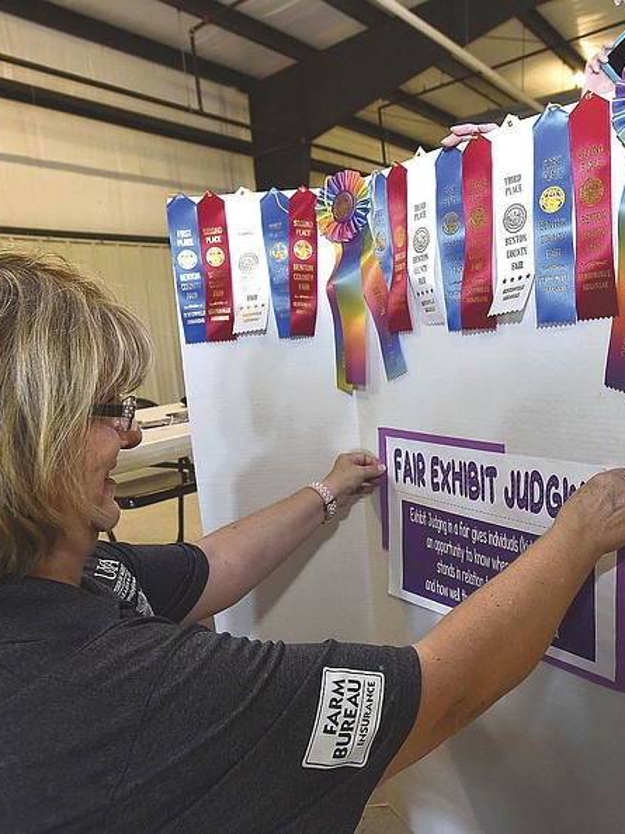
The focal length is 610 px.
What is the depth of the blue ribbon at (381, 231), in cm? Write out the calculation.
Endpoints: (381, 170), (387, 291)
True span: about 20.5 cm
Span in the image = sqrt((387 - 381)^2 + (291 - 170)^2) = 121 px
Distance = focal length * true span / span in the image = 610 * 20.5 / 121 = 103.3 cm
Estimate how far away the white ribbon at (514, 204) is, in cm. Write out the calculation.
Endpoints: (510, 117), (511, 315)
True span: about 27.6 cm
Span in the image = sqrt((511 - 510)^2 + (315 - 117)^2) = 198 px
Distance = focal length * true span / span in the image = 610 * 27.6 / 198 = 85.0 cm
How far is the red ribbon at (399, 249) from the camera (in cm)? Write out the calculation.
Endpoints: (394, 165), (400, 333)
True span: about 27.7 cm
Span in the image = sqrt((400 - 394)^2 + (333 - 165)^2) = 168 px
Distance = focal length * true span / span in the image = 610 * 27.7 / 168 = 100.6 cm
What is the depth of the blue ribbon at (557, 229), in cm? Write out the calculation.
Endpoints: (550, 105), (555, 326)
True span: about 29.4 cm
Span in the image = sqrt((555 - 550)^2 + (326 - 105)^2) = 221 px
Distance = focal length * true span / span in the image = 610 * 29.4 / 221 = 81.1 cm
